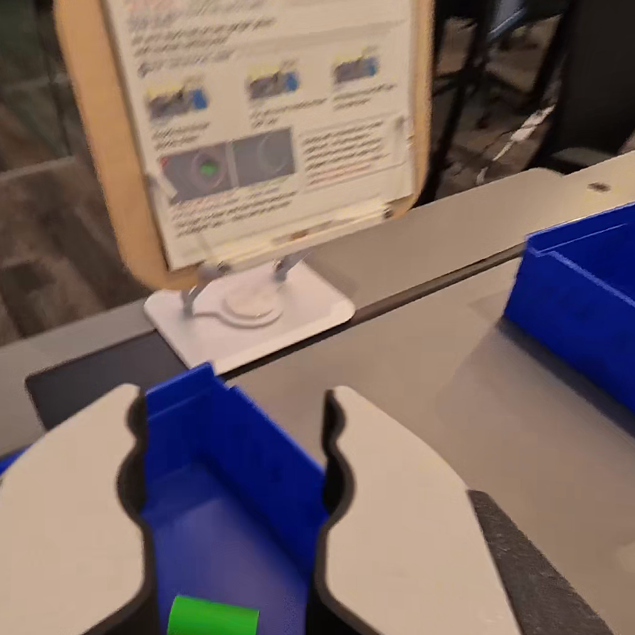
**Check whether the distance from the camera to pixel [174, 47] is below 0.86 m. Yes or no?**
Yes.

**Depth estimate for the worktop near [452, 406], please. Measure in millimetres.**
About 547 mm.

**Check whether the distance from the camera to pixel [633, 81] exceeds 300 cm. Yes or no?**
No.

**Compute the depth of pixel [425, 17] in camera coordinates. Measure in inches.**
Around 21.8 in.

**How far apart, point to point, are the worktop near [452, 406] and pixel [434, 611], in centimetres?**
~49.9 cm

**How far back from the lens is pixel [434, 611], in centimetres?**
About 6.6 cm from the camera.

